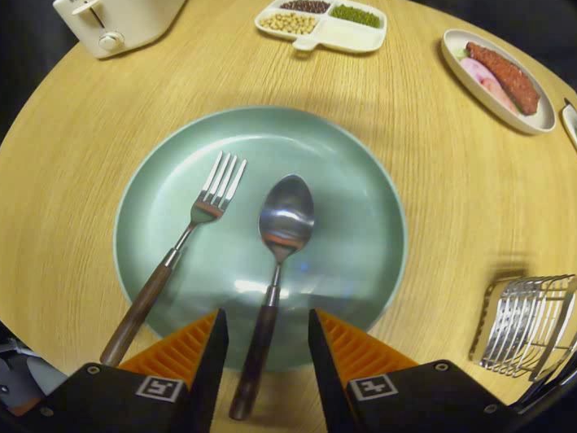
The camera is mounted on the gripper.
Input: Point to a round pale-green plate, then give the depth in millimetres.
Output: <343, 172>, 201 millimetres
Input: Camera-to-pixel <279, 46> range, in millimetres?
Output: 251 millimetres
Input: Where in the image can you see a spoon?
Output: <285, 216>
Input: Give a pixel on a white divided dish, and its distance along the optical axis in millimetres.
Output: <321, 23>, 242 millimetres
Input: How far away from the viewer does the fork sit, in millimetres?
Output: 202 millimetres
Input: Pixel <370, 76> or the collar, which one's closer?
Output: no collar visible
